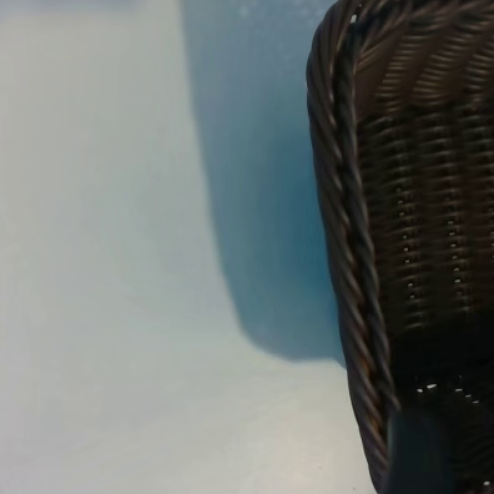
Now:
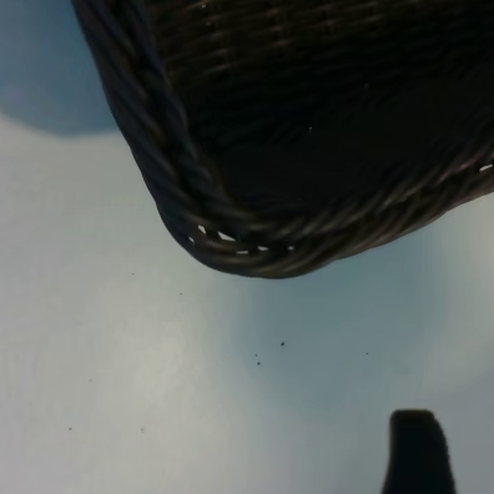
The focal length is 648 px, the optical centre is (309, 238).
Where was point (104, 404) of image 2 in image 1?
out of view
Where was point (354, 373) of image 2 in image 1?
out of view
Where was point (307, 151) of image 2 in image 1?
[476, 403]
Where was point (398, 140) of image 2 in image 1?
out of view
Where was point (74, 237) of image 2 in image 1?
[287, 433]
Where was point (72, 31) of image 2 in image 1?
[314, 285]
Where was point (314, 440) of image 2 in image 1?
out of view
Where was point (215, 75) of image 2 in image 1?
[411, 330]
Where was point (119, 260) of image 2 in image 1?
[315, 454]
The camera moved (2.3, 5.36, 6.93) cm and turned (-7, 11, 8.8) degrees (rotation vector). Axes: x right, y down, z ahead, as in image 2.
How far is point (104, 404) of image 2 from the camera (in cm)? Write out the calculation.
In image 1: out of view, so can't triangulate
Depth ≈ 21.8 cm
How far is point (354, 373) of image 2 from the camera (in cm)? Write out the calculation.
In image 1: out of view, so can't triangulate
Depth ≈ 25.7 cm
